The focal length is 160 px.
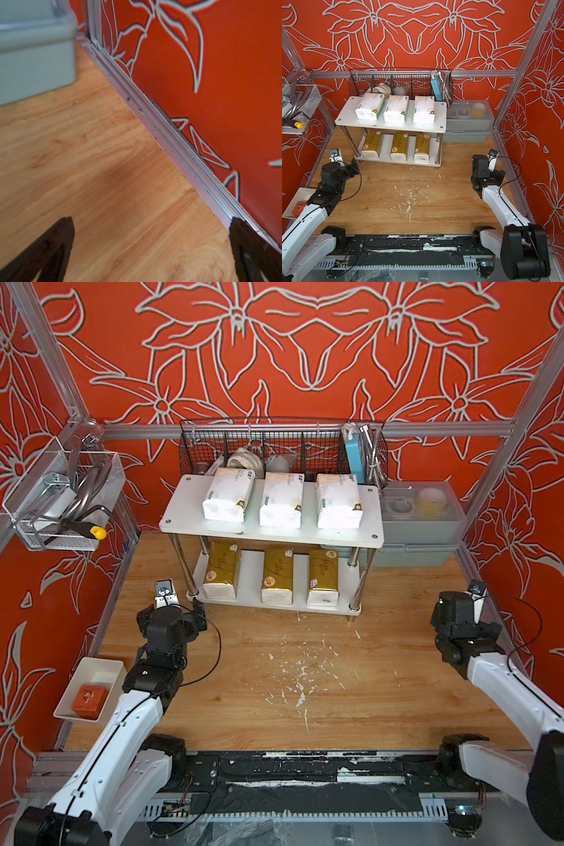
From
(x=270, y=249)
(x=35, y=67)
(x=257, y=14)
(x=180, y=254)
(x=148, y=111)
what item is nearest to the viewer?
(x=270, y=249)

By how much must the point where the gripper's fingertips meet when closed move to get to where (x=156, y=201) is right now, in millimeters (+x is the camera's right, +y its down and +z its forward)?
(15, 38, 145)

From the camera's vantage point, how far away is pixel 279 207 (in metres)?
0.234

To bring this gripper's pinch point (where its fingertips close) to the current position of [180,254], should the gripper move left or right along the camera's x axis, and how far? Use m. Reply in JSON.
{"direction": "right", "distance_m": 0.046}

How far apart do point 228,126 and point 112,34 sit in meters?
0.364

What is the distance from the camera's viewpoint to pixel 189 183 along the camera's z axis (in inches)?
10.37

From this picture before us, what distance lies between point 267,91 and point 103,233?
270 mm

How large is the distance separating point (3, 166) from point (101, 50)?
0.388 m

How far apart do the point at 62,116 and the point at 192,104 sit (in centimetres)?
23.9

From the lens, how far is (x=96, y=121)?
11.82 inches

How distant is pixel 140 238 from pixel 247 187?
8.06 inches

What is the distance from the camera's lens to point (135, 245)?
21.0cm

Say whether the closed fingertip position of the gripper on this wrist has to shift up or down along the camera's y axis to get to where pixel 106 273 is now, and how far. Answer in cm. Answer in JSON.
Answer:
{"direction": "down", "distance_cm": 9.6}

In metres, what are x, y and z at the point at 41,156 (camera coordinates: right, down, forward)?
(-0.148, 0.021, 0.252)

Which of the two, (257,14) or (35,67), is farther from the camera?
(35,67)

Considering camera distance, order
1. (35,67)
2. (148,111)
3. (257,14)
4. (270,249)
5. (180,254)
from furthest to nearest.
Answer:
(148,111)
(35,67)
(180,254)
(257,14)
(270,249)

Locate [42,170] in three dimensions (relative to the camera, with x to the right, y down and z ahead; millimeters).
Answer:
(-140, 39, 241)

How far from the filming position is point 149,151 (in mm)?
284

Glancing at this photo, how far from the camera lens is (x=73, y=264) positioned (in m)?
0.192

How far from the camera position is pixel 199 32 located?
0.227 meters

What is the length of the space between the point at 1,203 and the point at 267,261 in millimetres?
273

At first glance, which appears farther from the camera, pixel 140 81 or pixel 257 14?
pixel 140 81

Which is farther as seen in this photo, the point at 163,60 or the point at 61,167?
the point at 163,60

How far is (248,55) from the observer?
186 millimetres

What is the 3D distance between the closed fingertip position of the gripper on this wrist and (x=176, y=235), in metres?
0.153

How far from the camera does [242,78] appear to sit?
0.202 metres

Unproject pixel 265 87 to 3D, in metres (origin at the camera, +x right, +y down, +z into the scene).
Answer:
(0.157, -0.063, 0.186)
